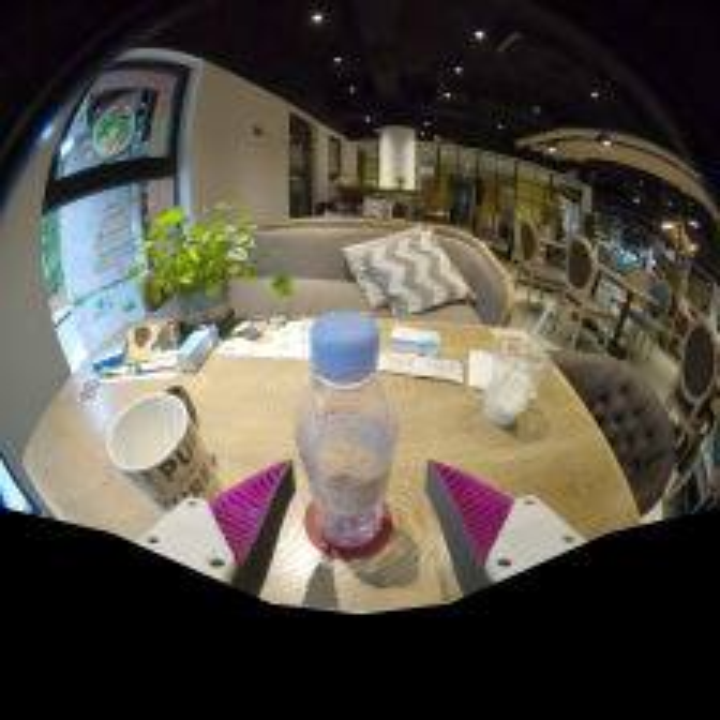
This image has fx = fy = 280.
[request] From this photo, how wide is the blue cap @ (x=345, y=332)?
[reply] 2.8 centimeters
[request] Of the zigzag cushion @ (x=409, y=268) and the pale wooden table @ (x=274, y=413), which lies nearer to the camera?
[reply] the pale wooden table
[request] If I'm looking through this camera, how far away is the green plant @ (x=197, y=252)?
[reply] 45.4 centimeters
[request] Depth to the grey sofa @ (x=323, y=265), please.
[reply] 144.9 centimeters
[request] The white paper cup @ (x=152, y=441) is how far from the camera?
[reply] 20.9 centimeters
